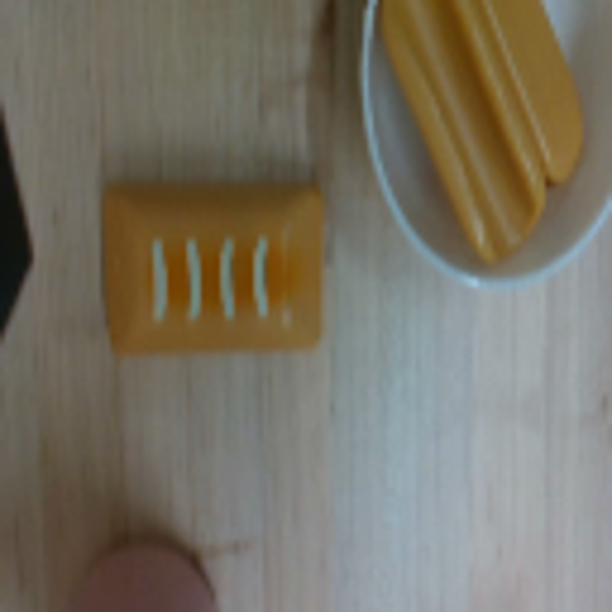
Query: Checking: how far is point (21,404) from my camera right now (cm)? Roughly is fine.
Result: roughly 28 centimeters
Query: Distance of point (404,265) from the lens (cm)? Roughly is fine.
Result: roughly 28 centimeters
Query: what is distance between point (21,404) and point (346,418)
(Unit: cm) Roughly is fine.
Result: roughly 15 centimeters
